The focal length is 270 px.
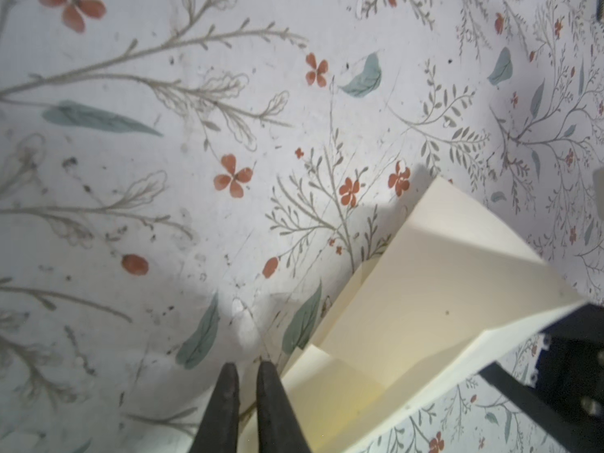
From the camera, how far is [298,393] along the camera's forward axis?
0.11m

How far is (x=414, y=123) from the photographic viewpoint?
0.15m

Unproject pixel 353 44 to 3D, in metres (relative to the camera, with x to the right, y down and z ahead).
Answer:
(0.021, -0.074, 0.124)

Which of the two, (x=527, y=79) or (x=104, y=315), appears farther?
(x=527, y=79)

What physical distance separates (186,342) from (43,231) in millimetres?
54

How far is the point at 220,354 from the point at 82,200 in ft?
0.22

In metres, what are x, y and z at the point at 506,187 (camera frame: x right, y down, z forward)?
(0.142, -0.026, 0.229)

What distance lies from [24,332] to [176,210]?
0.05m

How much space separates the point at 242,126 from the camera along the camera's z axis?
0.310 feet

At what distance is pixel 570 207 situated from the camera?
31.6 centimetres

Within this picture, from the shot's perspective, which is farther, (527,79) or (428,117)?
(527,79)

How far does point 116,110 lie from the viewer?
69mm

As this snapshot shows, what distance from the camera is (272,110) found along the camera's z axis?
102 millimetres

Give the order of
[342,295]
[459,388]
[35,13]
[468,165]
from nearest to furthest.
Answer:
1. [35,13]
2. [342,295]
3. [468,165]
4. [459,388]

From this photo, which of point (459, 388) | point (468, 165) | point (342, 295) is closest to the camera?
point (342, 295)

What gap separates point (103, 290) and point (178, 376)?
38 millimetres

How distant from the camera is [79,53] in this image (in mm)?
63

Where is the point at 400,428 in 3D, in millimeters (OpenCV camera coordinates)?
(55, 110, 175)

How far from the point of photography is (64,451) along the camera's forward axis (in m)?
0.07

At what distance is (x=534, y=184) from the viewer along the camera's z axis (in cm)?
25.9

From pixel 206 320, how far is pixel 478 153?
194 millimetres

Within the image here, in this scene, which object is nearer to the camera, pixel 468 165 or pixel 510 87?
pixel 468 165

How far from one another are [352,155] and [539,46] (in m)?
0.21
